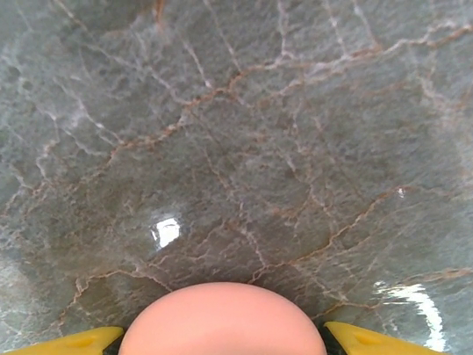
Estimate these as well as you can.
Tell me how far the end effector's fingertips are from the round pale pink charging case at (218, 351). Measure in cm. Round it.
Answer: 2
